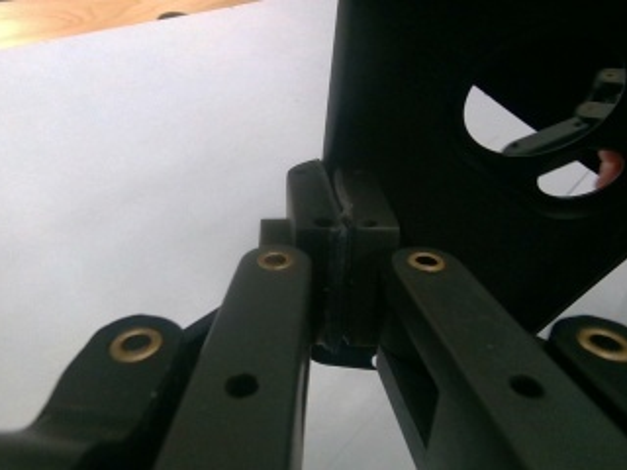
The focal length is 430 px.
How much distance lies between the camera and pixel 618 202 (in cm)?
13.2

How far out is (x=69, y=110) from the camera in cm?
31.6

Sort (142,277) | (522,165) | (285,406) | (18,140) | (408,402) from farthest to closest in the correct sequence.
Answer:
1. (18,140)
2. (142,277)
3. (522,165)
4. (408,402)
5. (285,406)

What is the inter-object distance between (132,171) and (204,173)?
0.051m

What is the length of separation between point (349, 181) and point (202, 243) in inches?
7.67

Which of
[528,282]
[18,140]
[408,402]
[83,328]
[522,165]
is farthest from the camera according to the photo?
[18,140]

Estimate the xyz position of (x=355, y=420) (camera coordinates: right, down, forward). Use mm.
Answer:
(24, 107, 246)

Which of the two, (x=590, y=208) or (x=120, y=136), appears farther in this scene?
(x=120, y=136)

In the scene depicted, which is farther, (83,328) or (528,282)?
(83,328)

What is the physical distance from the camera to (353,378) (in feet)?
0.854

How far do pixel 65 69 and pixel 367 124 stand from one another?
331mm

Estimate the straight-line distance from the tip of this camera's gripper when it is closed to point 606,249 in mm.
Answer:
101

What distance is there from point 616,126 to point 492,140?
1.216 feet

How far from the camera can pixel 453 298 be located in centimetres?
7.0

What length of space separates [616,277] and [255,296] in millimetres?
431

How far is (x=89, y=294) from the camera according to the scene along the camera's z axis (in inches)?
9.49

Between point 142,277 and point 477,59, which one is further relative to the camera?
point 142,277

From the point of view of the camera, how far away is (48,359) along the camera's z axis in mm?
215

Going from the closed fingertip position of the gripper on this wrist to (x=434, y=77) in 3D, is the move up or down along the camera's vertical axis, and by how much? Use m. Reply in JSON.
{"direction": "up", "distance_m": 0.034}

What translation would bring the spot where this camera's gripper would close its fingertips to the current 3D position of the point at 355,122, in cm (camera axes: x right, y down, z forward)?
(1.0, -2.5, 0.5)

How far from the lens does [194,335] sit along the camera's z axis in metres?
0.071

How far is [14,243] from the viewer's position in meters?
0.244

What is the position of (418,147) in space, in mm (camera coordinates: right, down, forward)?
(29, -24, 120)

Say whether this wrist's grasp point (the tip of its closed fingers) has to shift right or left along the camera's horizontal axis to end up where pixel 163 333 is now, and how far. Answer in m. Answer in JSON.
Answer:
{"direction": "left", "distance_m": 0.024}

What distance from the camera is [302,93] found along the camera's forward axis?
41.4cm

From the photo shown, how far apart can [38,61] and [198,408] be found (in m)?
0.390

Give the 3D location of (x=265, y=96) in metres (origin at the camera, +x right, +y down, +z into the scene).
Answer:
(-0.045, -0.129, 0.395)
